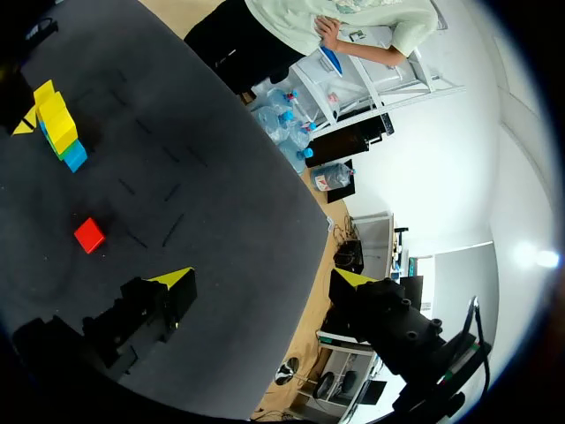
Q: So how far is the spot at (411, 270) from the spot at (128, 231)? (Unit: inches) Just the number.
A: 122.3
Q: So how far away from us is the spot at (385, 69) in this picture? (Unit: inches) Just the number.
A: 31.3
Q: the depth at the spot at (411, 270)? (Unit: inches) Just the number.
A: 81.1
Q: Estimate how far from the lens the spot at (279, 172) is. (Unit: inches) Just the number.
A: 16.9
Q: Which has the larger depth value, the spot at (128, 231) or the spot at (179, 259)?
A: spot at (179, 259)
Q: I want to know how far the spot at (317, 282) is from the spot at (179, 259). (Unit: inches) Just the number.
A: 65.7
